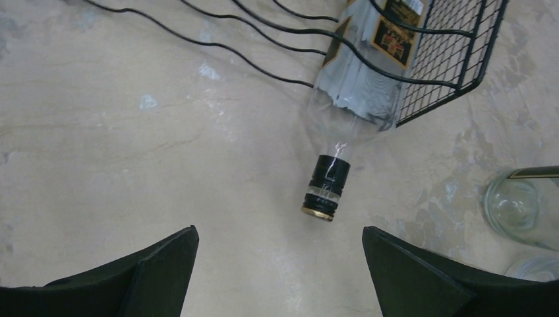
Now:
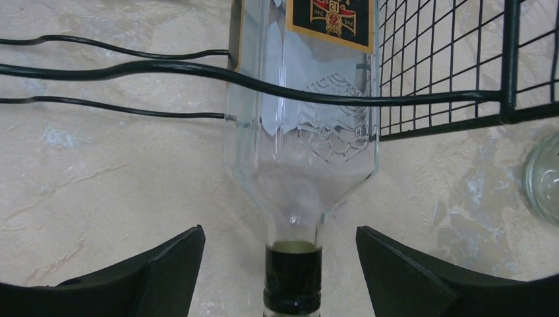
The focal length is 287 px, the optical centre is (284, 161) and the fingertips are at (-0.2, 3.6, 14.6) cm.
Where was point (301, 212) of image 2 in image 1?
[344, 141]
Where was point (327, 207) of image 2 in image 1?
[359, 144]
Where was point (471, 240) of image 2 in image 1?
[439, 224]
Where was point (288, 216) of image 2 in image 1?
[336, 142]
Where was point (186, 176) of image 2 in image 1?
[272, 118]
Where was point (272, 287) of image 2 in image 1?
[317, 175]
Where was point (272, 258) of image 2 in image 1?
[322, 159]
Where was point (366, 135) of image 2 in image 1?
[391, 110]
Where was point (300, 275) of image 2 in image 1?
[336, 171]
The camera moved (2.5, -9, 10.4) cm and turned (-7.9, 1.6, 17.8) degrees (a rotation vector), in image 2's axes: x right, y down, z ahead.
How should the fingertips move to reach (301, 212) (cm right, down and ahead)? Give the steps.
Match in image 1: (344, 141)
Lens distortion: small
Without the rotation = (344, 141) rotated by (7.9, -1.6, -17.8) degrees = (322, 85)
Parallax in y = 85 - 212 = -127 px
Pixels from centre = 85 - 161 = -76 px
Depth = (focal length * move down - pixels from centre * move ahead) / parallax = (287 * (-9) - (-76) * 10.4) / (-127) = (-2583 - (-790.4)) / (-127) = -1792.6 / (-127) = 14.1 cm
Right of the camera = (x - centre x) * depth / focal length = (301 - 284) * 14.1 / 287 = 0.8 cm
Down from the camera = (y - centre y) * depth / focal length = (212 - 161) * 14.1 / 287 = 2.5 cm
From the fingertips = (right, down, depth) - fingertips = (0.8, 2.5, 14.1) - (-0.2, 3.6, 14.6) = (1.0, -1.1, -0.5) cm
Between the fingers? maybe
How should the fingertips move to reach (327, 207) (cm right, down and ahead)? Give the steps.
Match in image 1: (359, 144)
Lens distortion: small
Without the rotation = (359, 144) rotated by (7.9, -1.6, -17.8) degrees = (337, 83)
Parallax in y = 83 - 207 = -124 px
Pixels from centre = 83 - 161 = -78 px
Depth = (focal length * move down - pixels from centre * move ahead) / parallax = (287 * (-9) - (-78) * 10.4) / (-124) = (-2583 - (-811.2)) / (-124) = -1771.8 / (-124) = 14.3 cm
Right of the camera = (x - centre x) * depth / focal length = (327 - 284) * 14.3 / 287 = 2.1 cm
Down from the camera = (y - centre y) * depth / focal length = (207 - 161) * 14.3 / 287 = 2.3 cm
From the fingertips = (right, down, depth) - fingertips = (2.1, 2.3, 14.3) - (-0.2, 3.6, 14.6) = (2.3, -1.3, -0.3) cm
Between the fingers? maybe
